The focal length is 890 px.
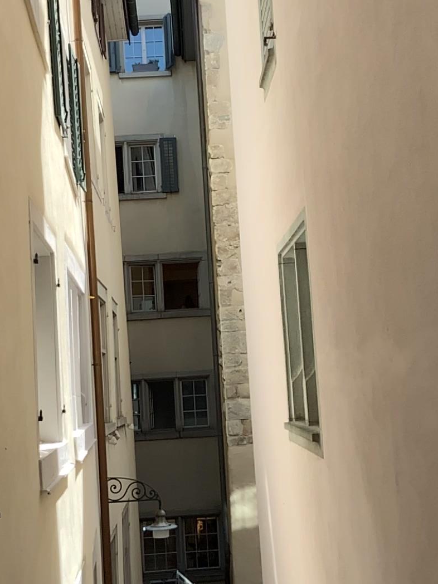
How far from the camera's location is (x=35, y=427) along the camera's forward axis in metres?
4.90

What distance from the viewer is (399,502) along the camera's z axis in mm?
3392

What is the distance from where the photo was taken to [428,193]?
2784 mm

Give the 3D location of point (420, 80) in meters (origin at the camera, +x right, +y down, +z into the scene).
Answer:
(0.62, -0.66, 2.76)

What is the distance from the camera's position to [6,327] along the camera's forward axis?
14.4ft

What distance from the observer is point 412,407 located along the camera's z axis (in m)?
3.16

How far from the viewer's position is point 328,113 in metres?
4.33

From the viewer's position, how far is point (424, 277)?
2900mm

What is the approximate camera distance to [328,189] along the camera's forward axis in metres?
4.49

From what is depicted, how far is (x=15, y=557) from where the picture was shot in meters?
4.09
